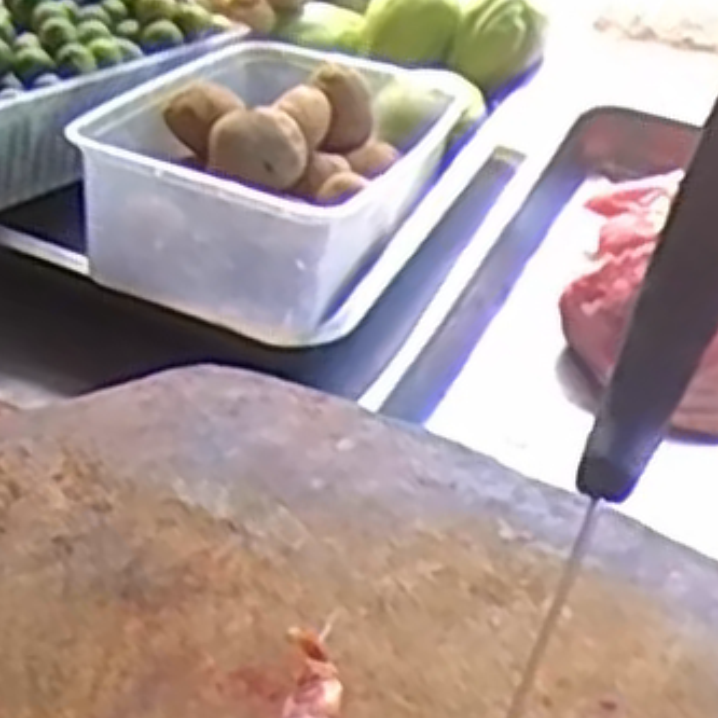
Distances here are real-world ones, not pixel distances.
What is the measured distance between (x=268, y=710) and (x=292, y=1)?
0.592m

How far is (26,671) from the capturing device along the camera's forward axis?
0.515 meters

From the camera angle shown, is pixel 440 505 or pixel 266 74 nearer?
pixel 440 505

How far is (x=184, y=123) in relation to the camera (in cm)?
80.5

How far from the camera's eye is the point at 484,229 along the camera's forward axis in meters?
0.837

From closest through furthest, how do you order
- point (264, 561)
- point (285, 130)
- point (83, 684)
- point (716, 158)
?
point (716, 158)
point (83, 684)
point (264, 561)
point (285, 130)

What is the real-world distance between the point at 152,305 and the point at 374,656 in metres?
0.302

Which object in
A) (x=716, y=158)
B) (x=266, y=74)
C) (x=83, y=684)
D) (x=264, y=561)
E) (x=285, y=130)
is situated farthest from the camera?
(x=266, y=74)

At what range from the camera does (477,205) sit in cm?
86.7

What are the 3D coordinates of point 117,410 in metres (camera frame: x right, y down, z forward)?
(-0.106, 0.023, 0.625)

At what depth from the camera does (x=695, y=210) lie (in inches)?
12.31

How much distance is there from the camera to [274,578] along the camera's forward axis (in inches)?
21.98

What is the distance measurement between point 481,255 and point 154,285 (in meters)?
0.194

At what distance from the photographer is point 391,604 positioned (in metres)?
0.552

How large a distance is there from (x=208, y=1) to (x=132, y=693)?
0.575m

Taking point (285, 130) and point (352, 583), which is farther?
point (285, 130)

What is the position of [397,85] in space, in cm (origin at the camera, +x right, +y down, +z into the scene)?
(2.4, -17.3, 92.3)

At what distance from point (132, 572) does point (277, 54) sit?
17.59 inches

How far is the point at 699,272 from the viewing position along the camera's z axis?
1.047 ft

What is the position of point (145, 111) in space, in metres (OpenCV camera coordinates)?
(-0.117, -0.136, 0.795)

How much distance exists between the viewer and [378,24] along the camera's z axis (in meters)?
0.979

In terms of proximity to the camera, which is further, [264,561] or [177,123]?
[177,123]

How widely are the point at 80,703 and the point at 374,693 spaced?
0.106 metres
